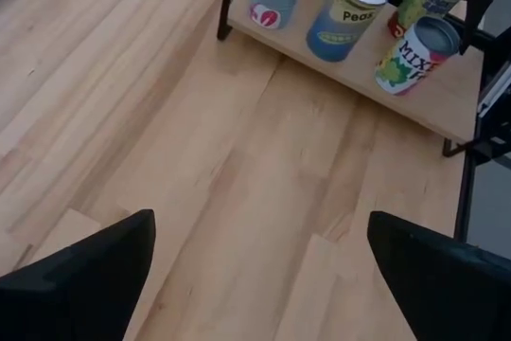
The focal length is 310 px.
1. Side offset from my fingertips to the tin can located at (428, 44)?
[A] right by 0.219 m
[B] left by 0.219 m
A
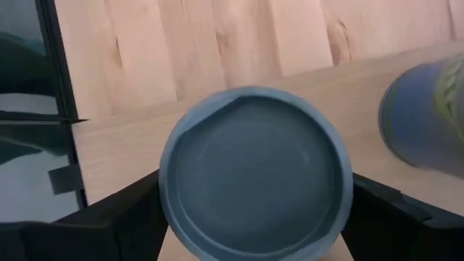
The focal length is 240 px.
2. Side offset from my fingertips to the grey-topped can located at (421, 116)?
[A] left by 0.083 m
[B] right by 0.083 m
B
